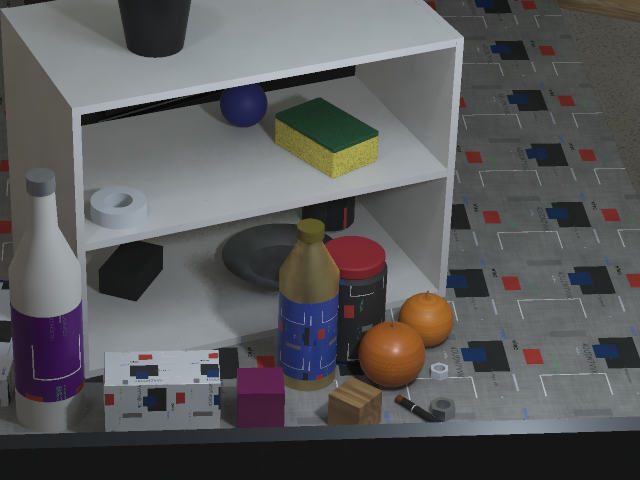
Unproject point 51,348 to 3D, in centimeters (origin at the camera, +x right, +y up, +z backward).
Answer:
(-28.5, -11.5, -226.2)

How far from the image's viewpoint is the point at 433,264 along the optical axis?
2.561 meters

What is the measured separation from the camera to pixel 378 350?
2369mm

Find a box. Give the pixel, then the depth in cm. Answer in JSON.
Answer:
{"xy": [161, 390], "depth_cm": 227.4}

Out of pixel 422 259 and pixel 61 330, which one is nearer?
pixel 61 330

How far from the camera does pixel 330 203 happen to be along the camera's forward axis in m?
2.639

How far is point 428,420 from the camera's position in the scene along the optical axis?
2348 millimetres

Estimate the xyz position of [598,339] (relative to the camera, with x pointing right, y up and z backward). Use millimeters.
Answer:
(327, -117, -2502)

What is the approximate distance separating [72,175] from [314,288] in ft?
0.951

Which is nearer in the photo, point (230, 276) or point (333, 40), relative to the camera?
point (333, 40)

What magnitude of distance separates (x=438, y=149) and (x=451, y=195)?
0.057 m

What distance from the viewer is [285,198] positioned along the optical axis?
240.7cm

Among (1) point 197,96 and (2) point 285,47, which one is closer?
(2) point 285,47

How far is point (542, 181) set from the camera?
281.1cm

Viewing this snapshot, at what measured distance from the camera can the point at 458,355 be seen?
2465 millimetres

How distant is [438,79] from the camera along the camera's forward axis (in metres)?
2.447

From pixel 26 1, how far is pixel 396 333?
723 mm

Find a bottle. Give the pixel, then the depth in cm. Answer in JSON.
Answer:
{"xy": [46, 316], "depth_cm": 224.0}

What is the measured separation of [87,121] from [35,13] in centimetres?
31.1
